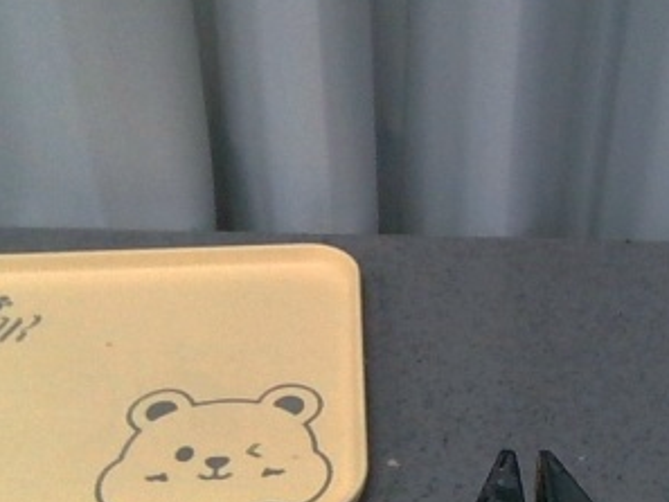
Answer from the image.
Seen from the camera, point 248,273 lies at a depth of 57 cm.
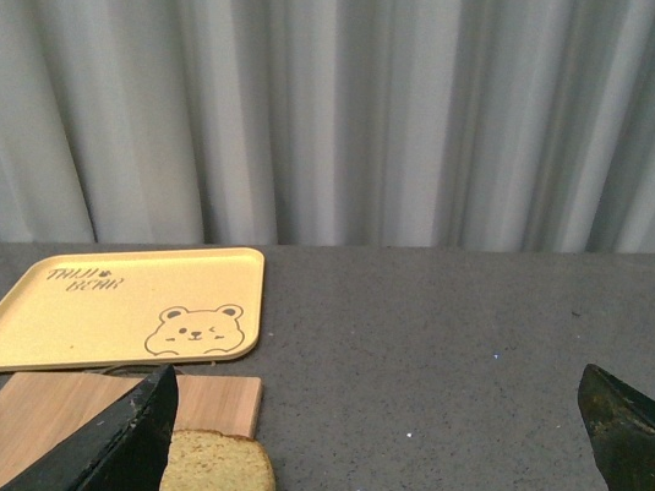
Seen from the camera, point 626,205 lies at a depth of 70 cm.
